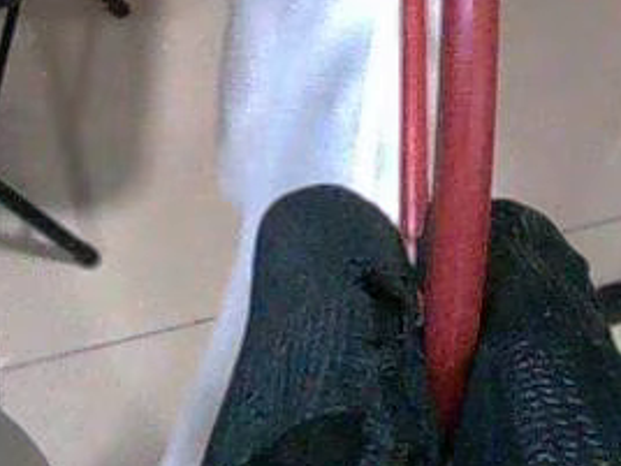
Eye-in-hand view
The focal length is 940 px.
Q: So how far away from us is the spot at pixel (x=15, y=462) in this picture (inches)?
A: 19.5 inches.
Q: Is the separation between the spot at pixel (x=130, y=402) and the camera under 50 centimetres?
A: No.
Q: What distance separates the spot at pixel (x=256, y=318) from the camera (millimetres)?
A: 75 millimetres.
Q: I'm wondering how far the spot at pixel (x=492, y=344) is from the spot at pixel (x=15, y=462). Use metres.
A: 0.469 metres.
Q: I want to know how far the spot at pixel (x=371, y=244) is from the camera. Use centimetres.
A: 7.8 centimetres.
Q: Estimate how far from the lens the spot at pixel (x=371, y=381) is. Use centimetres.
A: 6.5 centimetres.
